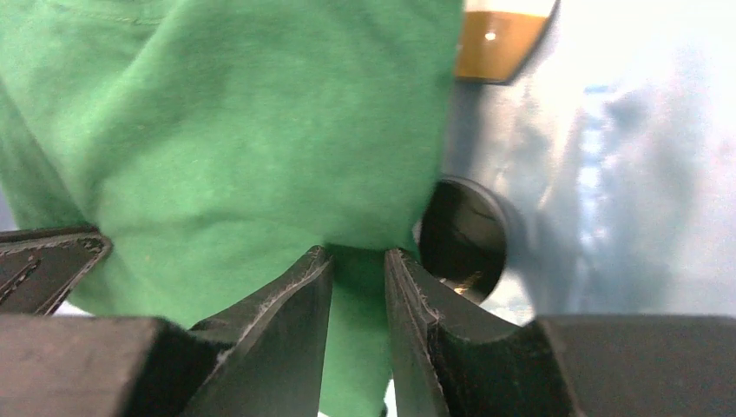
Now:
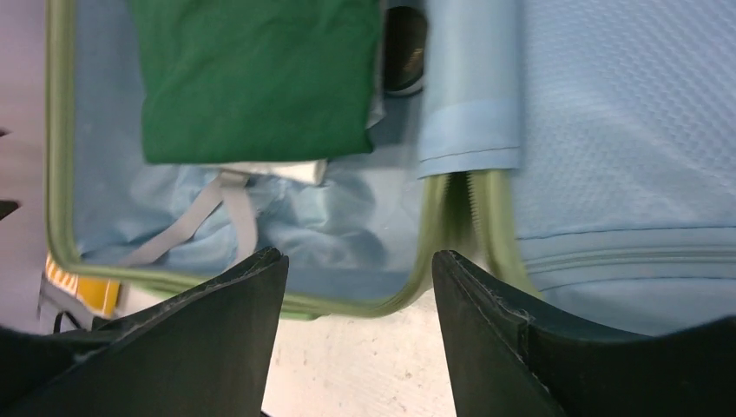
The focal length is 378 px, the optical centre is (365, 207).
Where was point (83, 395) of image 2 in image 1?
on the gripper
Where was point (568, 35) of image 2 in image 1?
out of view
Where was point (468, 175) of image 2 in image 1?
out of view
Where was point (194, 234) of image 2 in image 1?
hidden
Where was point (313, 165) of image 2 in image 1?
hidden
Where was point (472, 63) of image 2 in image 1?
out of view
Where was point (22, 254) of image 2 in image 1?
out of view
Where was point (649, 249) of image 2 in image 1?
out of view
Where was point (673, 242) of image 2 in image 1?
out of view
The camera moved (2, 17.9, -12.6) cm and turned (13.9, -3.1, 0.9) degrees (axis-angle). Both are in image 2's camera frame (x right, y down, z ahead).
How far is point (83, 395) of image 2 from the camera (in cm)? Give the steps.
Match in image 1: it moves with the camera, so can't triangulate
Depth ≈ 4.8 cm
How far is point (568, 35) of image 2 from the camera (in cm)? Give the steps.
Match in image 1: out of view, so can't triangulate
Depth ≈ 16.6 cm
